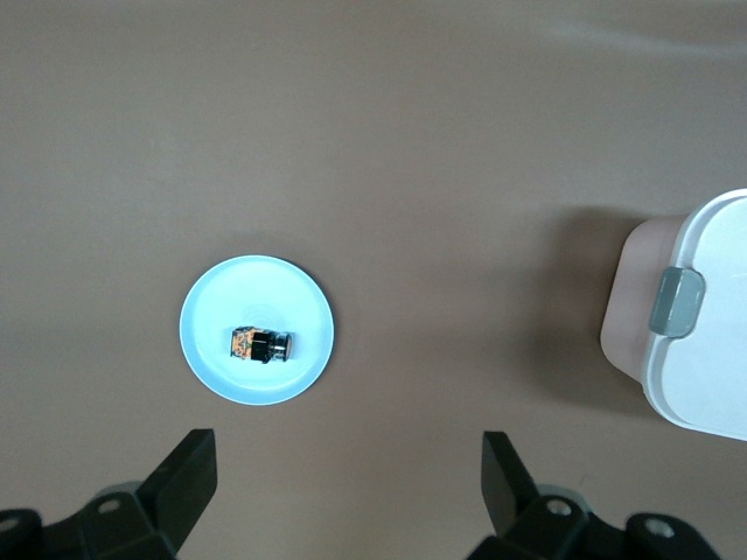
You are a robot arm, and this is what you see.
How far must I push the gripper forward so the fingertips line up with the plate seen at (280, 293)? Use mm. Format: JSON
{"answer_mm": 395}
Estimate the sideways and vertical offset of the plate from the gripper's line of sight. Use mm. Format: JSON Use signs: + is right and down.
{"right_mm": -109, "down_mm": -17}
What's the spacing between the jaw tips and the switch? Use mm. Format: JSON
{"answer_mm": 393}
